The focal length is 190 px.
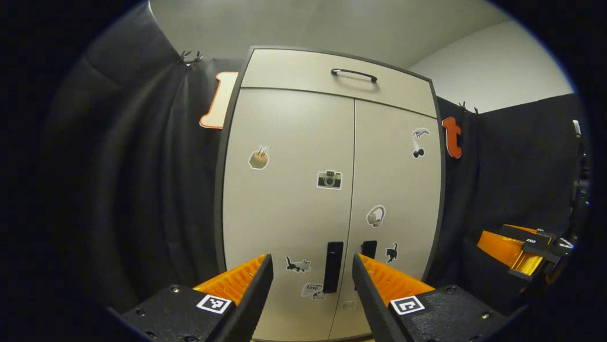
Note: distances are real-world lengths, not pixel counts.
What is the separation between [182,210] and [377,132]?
2.467 ft

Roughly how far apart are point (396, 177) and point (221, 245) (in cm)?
38.7

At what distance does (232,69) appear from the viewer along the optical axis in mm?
771

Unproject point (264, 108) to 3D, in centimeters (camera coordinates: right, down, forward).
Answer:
(-7.9, -13.9, 34.5)

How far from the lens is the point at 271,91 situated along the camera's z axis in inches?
13.79

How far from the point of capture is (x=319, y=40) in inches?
58.13

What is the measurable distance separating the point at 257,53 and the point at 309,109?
0.735 feet

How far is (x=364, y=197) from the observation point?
0.351 meters

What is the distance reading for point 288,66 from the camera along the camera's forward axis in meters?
0.363

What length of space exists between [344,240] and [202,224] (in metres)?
0.601

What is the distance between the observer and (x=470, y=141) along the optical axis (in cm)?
68.3

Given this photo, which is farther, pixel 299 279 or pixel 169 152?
pixel 169 152

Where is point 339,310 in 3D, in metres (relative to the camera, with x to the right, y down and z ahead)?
(0.078, 0.376, 0.317)

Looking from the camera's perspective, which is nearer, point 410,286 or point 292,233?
point 410,286

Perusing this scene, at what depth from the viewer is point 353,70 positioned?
375 millimetres

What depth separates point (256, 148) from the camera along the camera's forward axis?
334 mm

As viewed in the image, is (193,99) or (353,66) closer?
(353,66)
